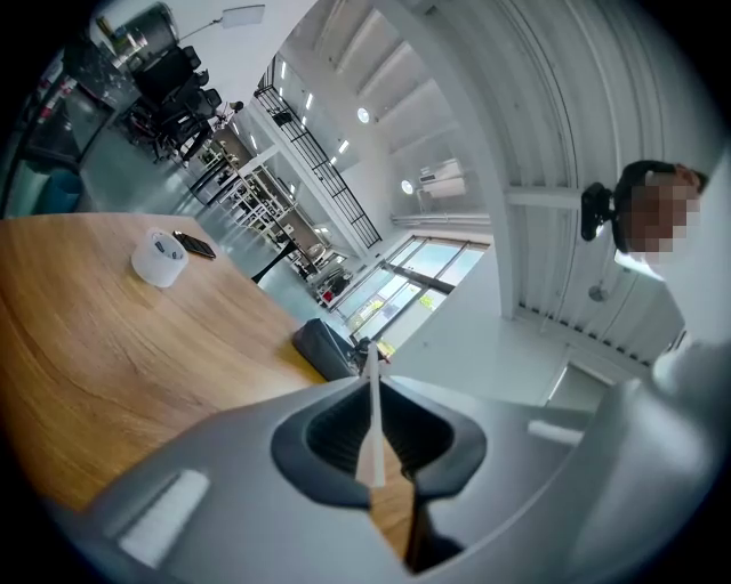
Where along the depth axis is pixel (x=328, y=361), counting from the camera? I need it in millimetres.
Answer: Estimated at 590 millimetres.
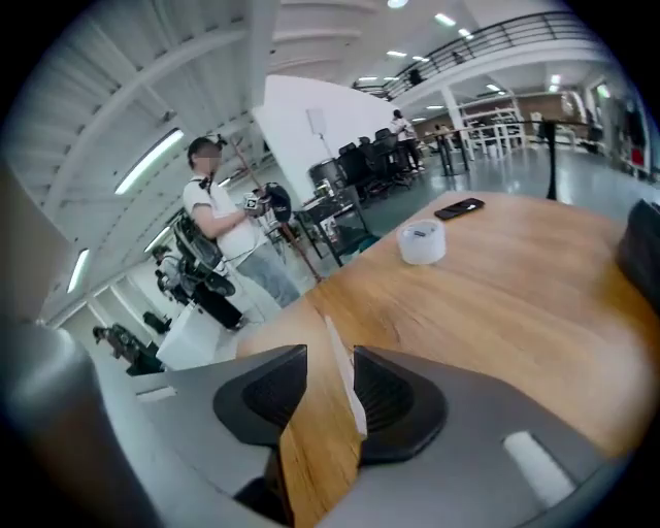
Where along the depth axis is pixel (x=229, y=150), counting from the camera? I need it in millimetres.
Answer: Estimated at 2768 millimetres.
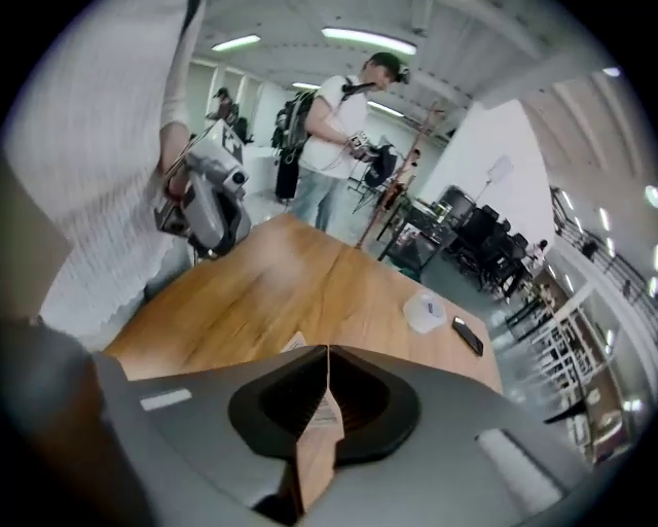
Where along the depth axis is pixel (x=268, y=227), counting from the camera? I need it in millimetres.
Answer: Estimated at 471 millimetres.
